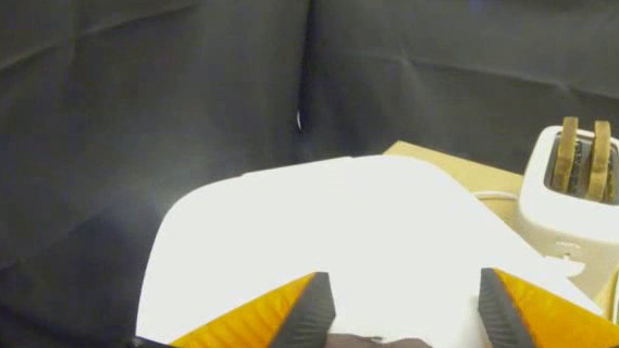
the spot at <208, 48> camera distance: 549 millimetres.
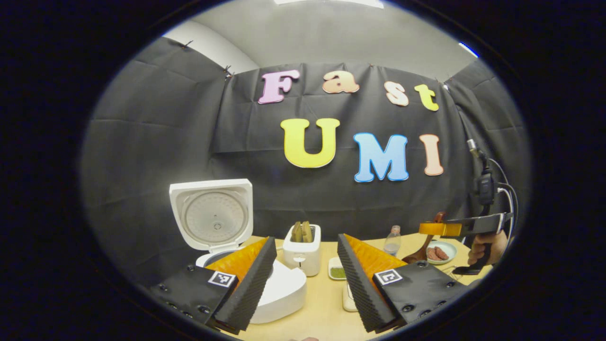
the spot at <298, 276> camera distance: 288 millimetres.
